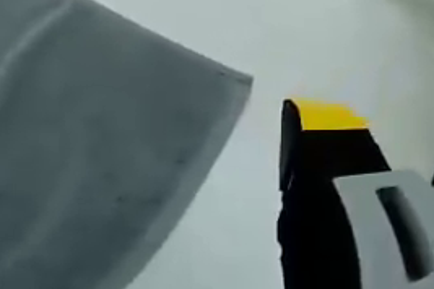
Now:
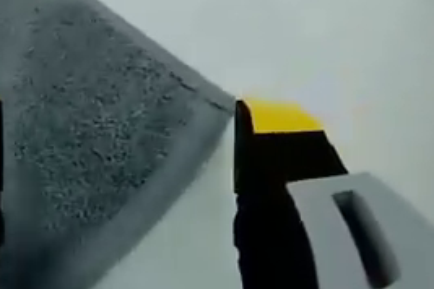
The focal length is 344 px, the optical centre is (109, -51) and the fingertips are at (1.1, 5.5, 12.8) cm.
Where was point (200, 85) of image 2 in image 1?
[227, 71]
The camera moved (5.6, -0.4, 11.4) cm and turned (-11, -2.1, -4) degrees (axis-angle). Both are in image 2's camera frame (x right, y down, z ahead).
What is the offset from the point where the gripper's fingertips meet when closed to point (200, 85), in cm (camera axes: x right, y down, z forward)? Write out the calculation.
Same point in image 1: (227, 71)
Lens distortion: too large to triangulate
Depth ≈ 14.3 cm
Right of the camera ≈ 4.1 cm
Down from the camera ≈ 6.1 cm
Offset = (right, down, depth) - fingertips = (4.1, 6.1, 14.3) - (1.1, 5.5, 12.8) = (3.0, 0.6, 1.5) cm
Would the fingertips close on that exact spot? no
